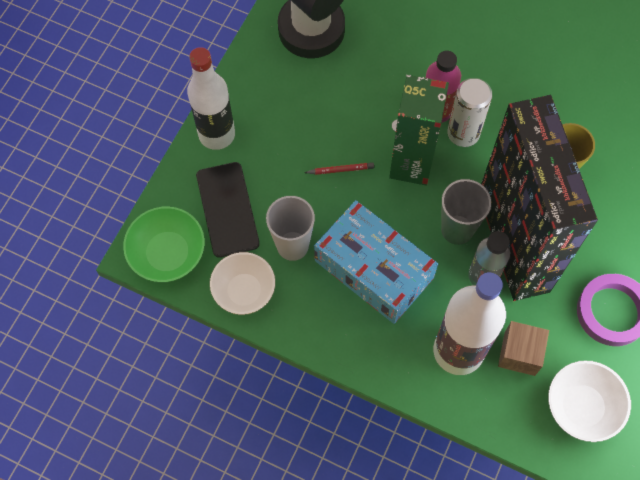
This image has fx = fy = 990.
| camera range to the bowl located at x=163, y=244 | 5.0 ft |
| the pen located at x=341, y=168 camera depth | 5.2 ft |
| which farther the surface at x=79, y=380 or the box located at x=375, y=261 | the surface at x=79, y=380 |
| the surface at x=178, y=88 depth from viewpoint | 7.8 ft |
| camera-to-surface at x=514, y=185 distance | 4.5 ft |
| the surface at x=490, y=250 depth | 4.6 ft |
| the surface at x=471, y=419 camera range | 4.7 ft |
